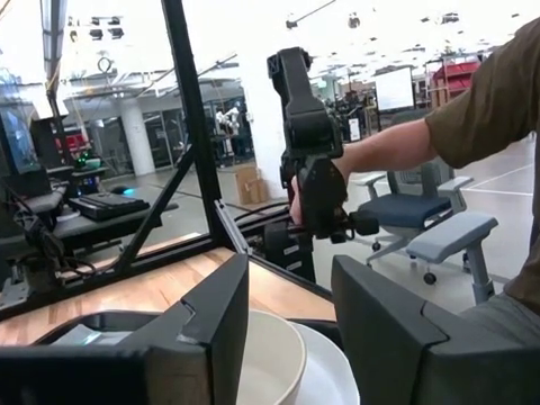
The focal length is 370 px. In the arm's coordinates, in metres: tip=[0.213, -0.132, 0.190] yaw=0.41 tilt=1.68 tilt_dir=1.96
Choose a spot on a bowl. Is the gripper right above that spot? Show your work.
Bowl: at (272, 376)
Spot straight below the gripper: below the picture
Gap right in the picture ≈ -0.029 m
Gap up in the picture ≈ 0.208 m
Picture right, in the arm's axes = (cos(yaw), sin(yaw)) = (cos(0.41), sin(0.41)) = (0.917, 0.399)
Picture up, in the arm's axes = (-sin(yaw), cos(yaw)) = (-0.399, 0.917)
Move = gap right × picture right + gap up × picture up = -0.029 × (0.917, 0.399) + 0.208 × (-0.399, 0.917) = (-0.110, 0.179) m
New position = tip + move = (0.213, -0.132) + (-0.110, 0.179) = (0.103, 0.047) m
Length of the move = √((-0.110)² + 0.179²) = 0.210 m
Lined up (within 0.02 m)? 0.210 ≥ 0.02, so no
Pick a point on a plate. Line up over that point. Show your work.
Plate: at (327, 388)
Spot straight below the gripper: below the picture
Gap right in the picture ≈ 0.023 m
Gap up in the picture ≈ 0.194 m
Picture right, in the arm's axes = (cos(yaw), sin(yaw)) = (cos(0.41), sin(0.41)) = (0.917, 0.399)
Picture up, in the arm's axes = (-sin(yaw), cos(yaw)) = (-0.399, 0.917)
Move = gap right × picture right + gap up × picture up = 0.023 × (0.917, 0.399) + 0.194 × (-0.399, 0.917) = (-0.056, 0.187) m
New position = tip + move = (0.213, -0.132) + (-0.056, 0.187) = (0.157, 0.055) m
Length of the move = √((-0.056)² + 0.187²) = 0.195 m
Already lined up (within 0.02 m)? 0.195 ≥ 0.02, so no
